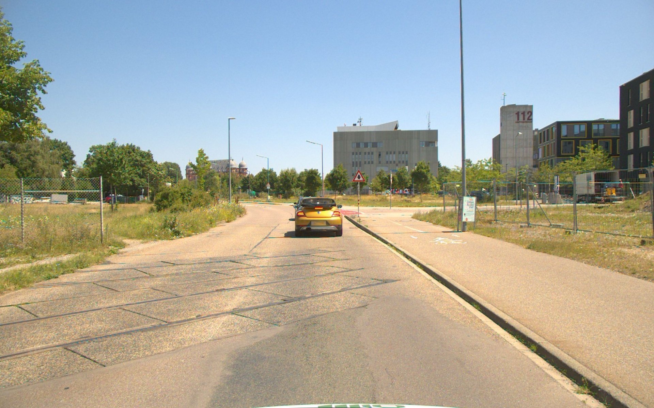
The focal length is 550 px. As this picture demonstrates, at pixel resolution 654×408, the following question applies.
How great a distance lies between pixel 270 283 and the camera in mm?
9846

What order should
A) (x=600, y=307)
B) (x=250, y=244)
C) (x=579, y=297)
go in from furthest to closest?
(x=250, y=244)
(x=579, y=297)
(x=600, y=307)

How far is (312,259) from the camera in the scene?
13.5 metres

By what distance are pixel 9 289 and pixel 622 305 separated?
365 inches

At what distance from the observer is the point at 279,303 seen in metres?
8.17

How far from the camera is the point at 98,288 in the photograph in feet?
30.8

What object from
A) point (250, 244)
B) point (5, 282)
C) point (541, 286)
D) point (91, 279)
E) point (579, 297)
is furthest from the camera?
point (250, 244)

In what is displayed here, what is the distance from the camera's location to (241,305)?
7.73m

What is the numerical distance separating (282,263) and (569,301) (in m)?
6.76

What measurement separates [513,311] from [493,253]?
653 centimetres

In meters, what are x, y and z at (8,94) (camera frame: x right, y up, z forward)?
(-9.47, 2.96, 16.05)

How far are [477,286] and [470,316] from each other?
1.95 m

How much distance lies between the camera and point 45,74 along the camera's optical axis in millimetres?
16491

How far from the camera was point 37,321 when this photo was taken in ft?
22.9

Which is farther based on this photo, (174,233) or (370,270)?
(174,233)

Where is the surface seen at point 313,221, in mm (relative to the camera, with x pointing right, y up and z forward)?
(-688, -721, 19573)

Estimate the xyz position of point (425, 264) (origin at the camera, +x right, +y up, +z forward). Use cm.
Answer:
(196, -127, 1158)

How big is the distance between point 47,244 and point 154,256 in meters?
3.34

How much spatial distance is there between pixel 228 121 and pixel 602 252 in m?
40.2

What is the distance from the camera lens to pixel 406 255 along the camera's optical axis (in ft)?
44.9

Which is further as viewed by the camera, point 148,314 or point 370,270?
point 370,270

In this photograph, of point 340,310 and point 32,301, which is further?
point 32,301

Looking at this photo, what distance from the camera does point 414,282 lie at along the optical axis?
9.73 m
